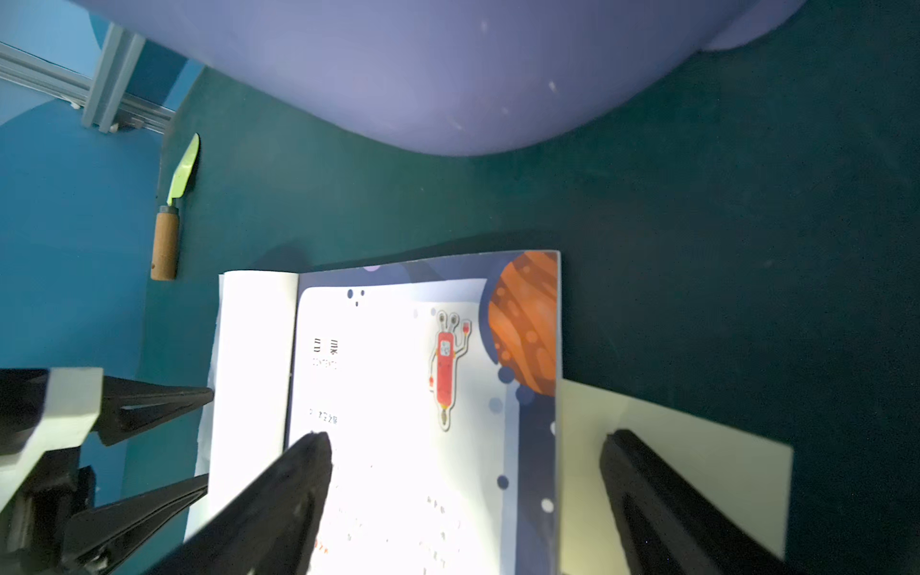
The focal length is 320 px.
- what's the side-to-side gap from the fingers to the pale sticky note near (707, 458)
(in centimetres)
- 6.8 cm to the right
